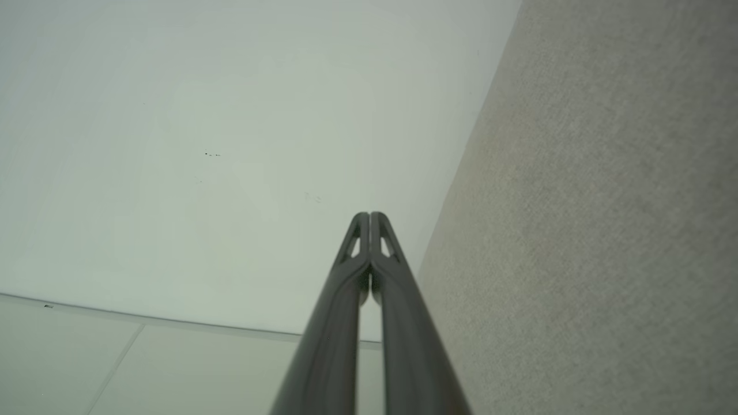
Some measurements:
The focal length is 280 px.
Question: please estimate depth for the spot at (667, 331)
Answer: About 12 cm.

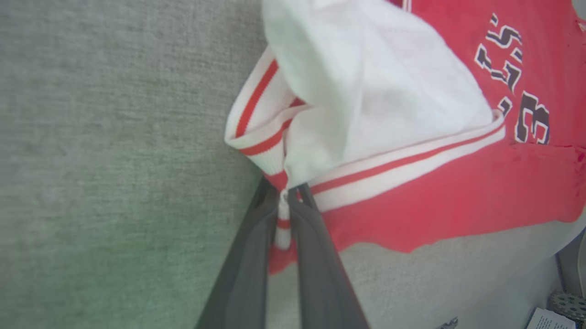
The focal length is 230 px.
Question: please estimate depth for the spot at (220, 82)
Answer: About 9 cm.

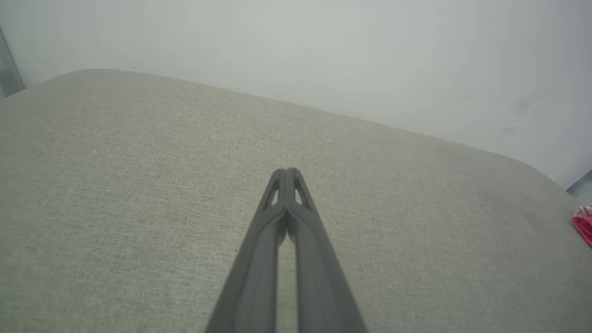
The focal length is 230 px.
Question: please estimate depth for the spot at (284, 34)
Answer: About 54 cm.

